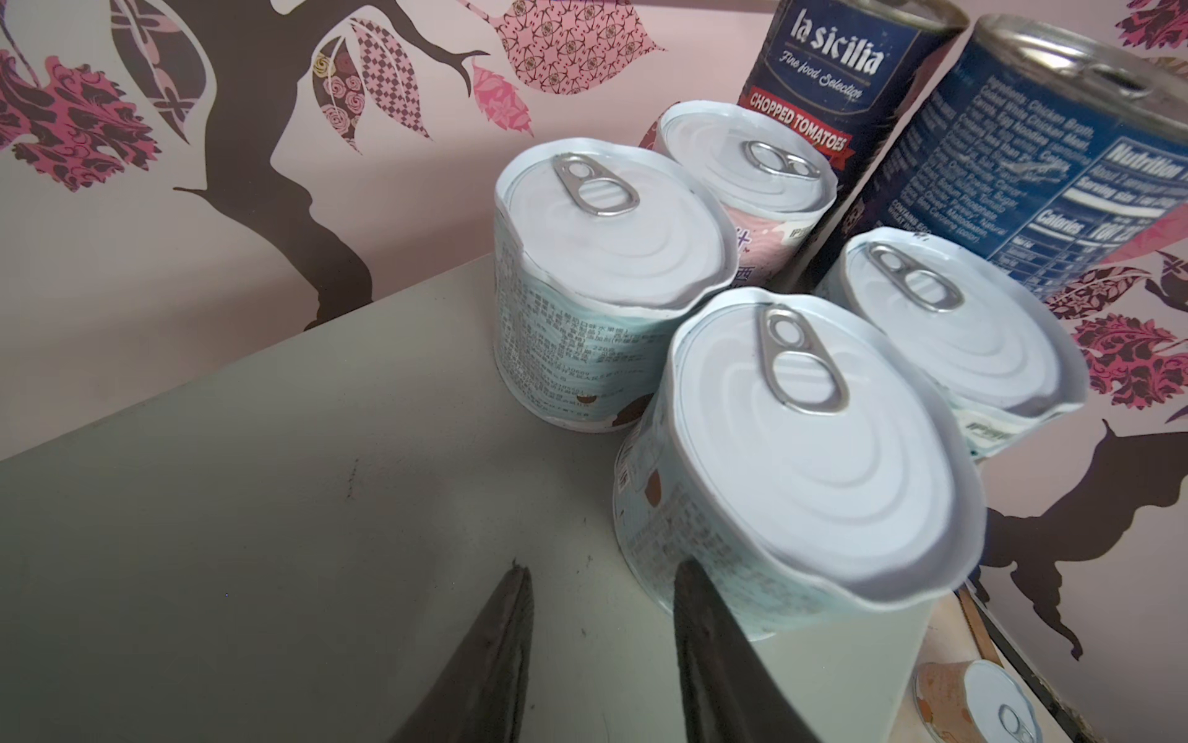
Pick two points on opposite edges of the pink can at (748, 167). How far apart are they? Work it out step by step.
Real size ≈ 7.5 cm
Endpoints: (711, 101), (795, 251)
Size in pixels = √((795 − 711)² + (251 − 101)²) = 172 px
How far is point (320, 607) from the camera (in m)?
0.107
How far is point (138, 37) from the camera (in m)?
0.246
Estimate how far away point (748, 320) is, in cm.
11.1
